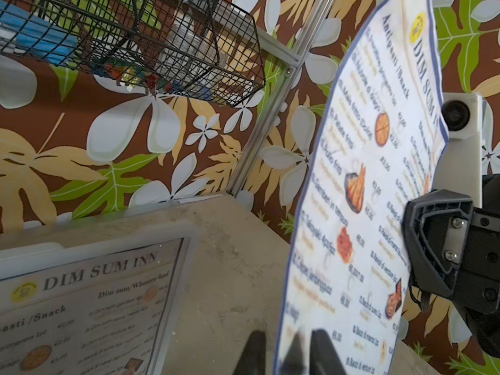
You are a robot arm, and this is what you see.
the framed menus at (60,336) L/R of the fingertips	left
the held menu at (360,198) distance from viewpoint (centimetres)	12
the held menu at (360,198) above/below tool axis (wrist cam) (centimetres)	up 2
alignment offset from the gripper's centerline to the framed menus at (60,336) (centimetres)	left 15, down 10
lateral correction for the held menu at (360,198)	right
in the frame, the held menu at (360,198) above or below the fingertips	above
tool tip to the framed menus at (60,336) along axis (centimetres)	7
